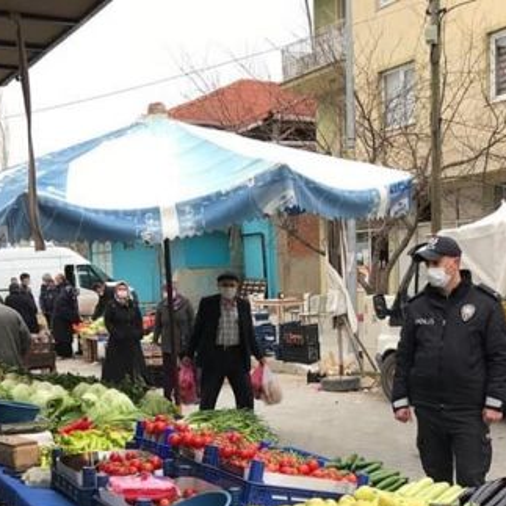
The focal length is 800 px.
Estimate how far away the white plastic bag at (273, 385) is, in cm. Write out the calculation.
Opposite edges: (266, 366), (266, 404)
True size ≈ 37.6 cm
Size in the image = 404 − 366 = 38 px
Distance from the camera = focal length × true size ÷ size in the image = 800 × 37.6 ÷ 38 = 791.6 cm
